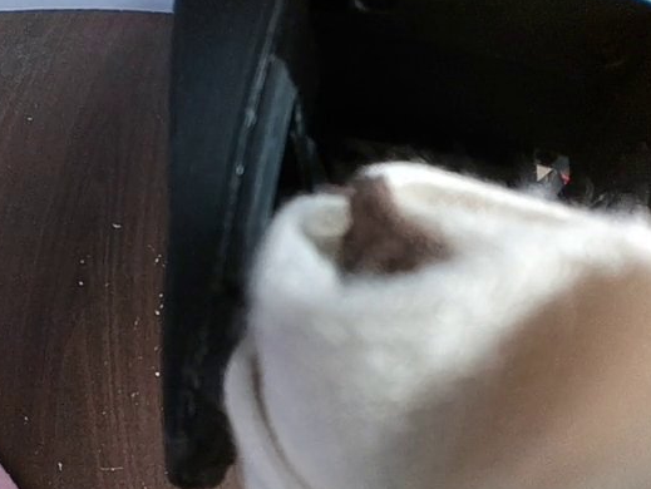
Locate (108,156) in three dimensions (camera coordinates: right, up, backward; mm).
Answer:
(-236, 95, -411)

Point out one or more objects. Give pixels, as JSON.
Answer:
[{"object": "cream sock", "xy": [447, 347]}]

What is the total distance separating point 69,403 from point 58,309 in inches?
3.29

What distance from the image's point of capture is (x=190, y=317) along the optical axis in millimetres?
45

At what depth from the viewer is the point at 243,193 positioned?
46mm

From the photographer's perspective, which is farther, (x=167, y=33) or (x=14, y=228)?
(x=167, y=33)

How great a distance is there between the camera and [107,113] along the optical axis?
0.438 m

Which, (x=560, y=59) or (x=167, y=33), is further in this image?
(x=167, y=33)

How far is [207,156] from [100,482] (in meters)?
0.337

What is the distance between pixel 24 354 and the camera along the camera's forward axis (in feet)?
0.960

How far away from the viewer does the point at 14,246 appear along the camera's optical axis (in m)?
0.332

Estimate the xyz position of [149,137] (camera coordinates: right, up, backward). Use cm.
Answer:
(-19.9, 12.0, -43.9)

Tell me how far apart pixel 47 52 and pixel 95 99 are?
14.1 centimetres

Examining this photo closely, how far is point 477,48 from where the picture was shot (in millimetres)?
61

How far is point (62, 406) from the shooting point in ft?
0.933

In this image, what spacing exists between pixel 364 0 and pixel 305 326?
0.050 meters

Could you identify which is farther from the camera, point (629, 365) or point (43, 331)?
point (43, 331)

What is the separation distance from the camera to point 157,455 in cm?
29.1
